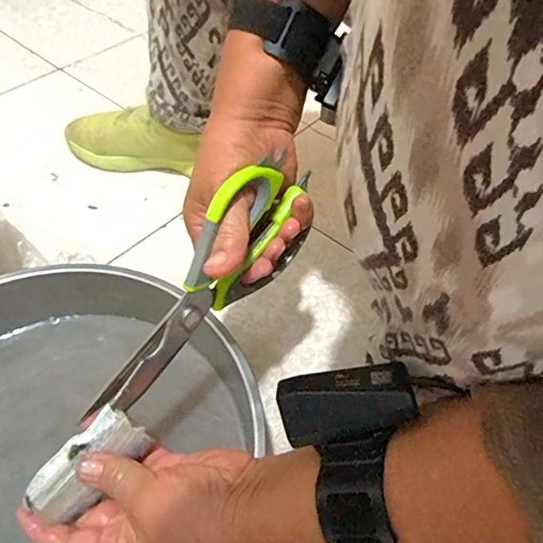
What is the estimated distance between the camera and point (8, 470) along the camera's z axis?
1.272 ft

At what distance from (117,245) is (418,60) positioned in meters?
0.525

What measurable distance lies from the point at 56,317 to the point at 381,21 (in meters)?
0.417

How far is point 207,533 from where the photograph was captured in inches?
10.62

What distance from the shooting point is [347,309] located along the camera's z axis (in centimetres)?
55.7

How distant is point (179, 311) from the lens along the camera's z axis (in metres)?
0.316

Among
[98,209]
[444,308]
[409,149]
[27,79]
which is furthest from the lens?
[27,79]

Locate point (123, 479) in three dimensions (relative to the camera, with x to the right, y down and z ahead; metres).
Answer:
(-0.087, 0.123, 0.293)

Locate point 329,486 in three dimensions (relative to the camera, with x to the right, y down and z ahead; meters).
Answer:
(0.030, 0.111, 0.256)

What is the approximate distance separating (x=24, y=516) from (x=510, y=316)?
0.301m

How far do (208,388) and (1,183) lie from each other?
42.5 centimetres

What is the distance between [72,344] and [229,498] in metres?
0.246

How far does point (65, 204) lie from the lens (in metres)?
0.639

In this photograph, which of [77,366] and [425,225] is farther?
[77,366]

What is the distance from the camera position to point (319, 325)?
539 millimetres

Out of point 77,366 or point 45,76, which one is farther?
point 45,76

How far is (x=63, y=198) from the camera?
0.645 m

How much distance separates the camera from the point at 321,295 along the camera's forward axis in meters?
0.568

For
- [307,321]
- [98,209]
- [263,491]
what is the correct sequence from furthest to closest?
1. [98,209]
2. [307,321]
3. [263,491]

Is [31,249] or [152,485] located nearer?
[152,485]

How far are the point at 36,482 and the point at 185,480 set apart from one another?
0.096 m

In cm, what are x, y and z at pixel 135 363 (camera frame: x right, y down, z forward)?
(-8.6, 5.8, 31.2)

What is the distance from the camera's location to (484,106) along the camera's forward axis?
4.54 inches
